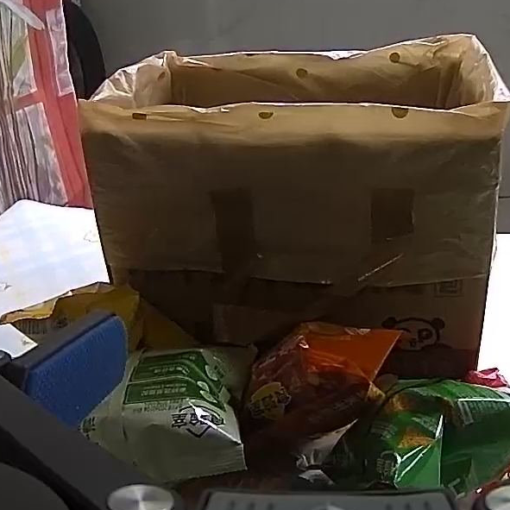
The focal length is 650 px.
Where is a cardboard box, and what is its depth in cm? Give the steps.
Position in the image: (295, 203)
Edges: (94, 206), (496, 206)
Span in pixels = 496 - 94 = 402 px
True span ≈ 29.0 cm
Distance = focal length × true span / span in pixels = 650 × 29.0 / 402 = 46.9 cm
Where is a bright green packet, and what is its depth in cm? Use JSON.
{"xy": [433, 431], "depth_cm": 31.8}
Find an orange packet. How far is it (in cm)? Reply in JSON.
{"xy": [312, 371], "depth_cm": 37.8}
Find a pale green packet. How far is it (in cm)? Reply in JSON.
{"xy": [174, 406], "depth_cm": 33.5}
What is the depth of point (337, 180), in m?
0.423
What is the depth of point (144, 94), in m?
0.546
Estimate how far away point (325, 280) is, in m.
0.452
